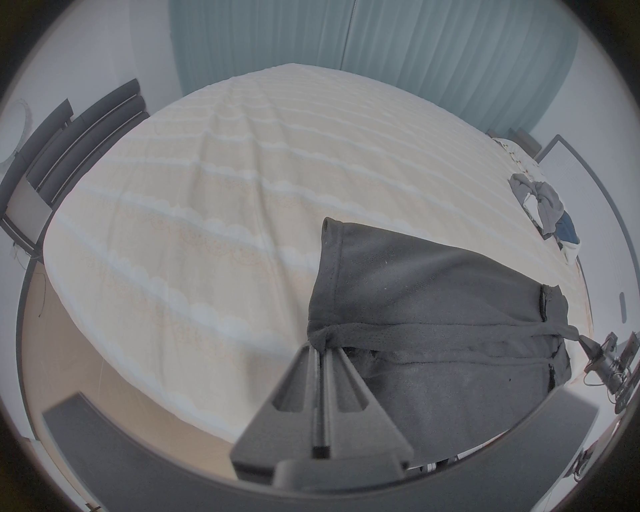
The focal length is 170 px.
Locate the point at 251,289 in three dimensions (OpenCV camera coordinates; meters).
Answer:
(-0.052, 0.026, 0.128)

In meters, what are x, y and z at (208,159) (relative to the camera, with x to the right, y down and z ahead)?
(-0.145, -0.127, 0.187)

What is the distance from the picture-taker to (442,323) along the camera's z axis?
13.0 cm

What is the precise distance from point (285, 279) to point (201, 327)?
75 mm

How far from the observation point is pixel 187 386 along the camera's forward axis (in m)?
0.088

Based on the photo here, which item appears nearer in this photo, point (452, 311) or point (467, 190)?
point (452, 311)

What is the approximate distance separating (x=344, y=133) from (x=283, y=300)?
290 mm

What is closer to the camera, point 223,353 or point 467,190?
point 223,353

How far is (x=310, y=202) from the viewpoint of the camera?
17.5 centimetres

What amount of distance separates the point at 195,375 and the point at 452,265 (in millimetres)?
250

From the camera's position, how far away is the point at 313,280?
0.139m

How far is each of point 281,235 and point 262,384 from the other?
0.120 m

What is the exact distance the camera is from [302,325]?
122 mm

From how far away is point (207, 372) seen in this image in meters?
0.096

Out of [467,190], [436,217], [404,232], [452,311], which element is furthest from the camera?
[467,190]

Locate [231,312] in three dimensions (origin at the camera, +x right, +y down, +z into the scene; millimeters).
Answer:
(-65, 42, 118)

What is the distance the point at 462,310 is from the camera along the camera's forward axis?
0.139 meters

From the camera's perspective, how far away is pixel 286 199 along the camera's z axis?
0.173 m

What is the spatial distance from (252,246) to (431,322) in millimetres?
171

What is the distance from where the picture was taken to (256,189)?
6.81 inches

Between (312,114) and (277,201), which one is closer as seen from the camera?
(277,201)

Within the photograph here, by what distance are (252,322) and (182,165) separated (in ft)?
0.738

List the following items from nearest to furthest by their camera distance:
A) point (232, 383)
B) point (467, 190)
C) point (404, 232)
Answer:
1. point (232, 383)
2. point (404, 232)
3. point (467, 190)
